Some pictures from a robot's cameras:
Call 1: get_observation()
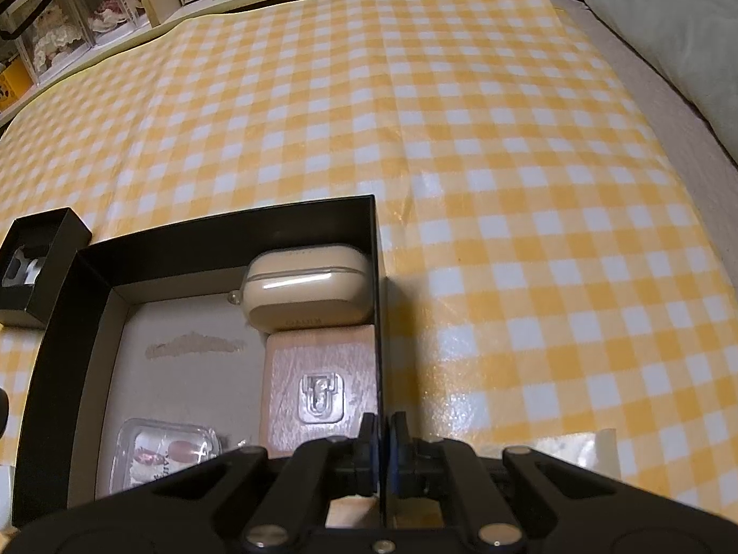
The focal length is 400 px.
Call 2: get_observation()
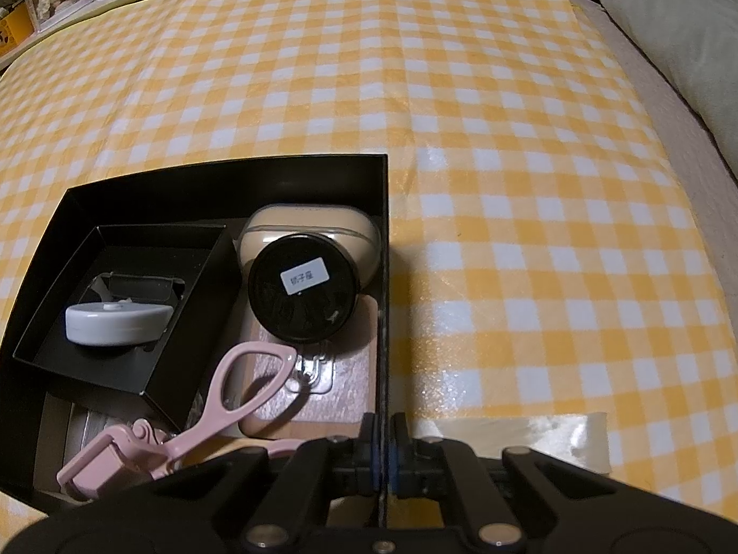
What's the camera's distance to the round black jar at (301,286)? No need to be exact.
Approx. 16 centimetres.

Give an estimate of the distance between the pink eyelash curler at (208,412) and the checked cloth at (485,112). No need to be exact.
Approx. 28 centimetres.

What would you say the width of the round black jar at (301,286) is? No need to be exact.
Approx. 5 centimetres.

